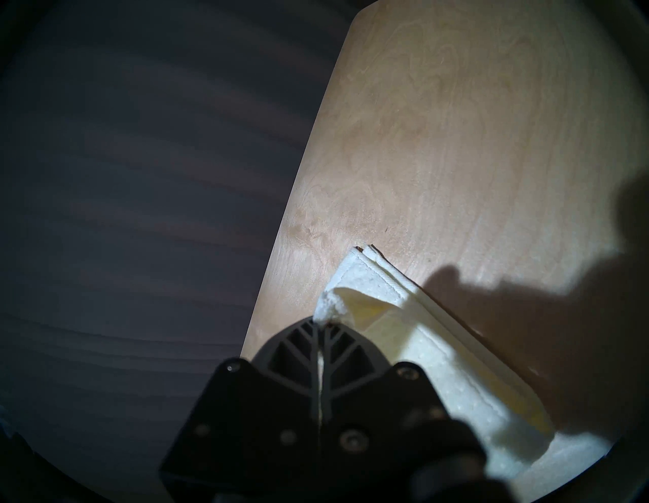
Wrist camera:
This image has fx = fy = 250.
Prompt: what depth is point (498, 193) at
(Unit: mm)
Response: 134 millimetres

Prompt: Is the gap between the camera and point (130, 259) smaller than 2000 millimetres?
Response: yes

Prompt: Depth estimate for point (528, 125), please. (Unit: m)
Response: 0.121 metres

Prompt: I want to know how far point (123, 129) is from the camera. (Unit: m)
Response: 0.629 metres

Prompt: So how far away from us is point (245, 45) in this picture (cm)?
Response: 66.6 centimetres

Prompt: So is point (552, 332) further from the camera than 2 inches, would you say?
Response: yes

